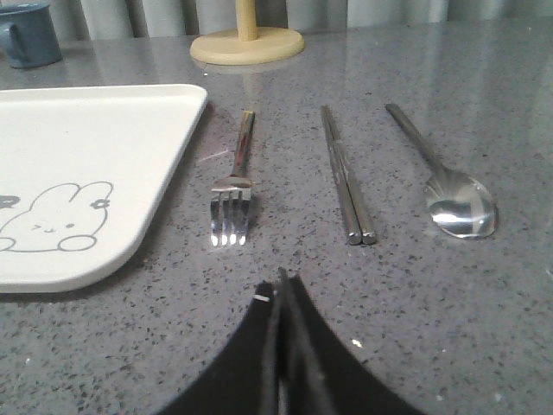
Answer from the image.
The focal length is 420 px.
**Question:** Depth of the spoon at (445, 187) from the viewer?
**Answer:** about 24.2 cm

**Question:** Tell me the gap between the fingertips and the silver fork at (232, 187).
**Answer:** about 12.2 cm

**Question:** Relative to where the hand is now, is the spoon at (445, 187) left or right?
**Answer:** right

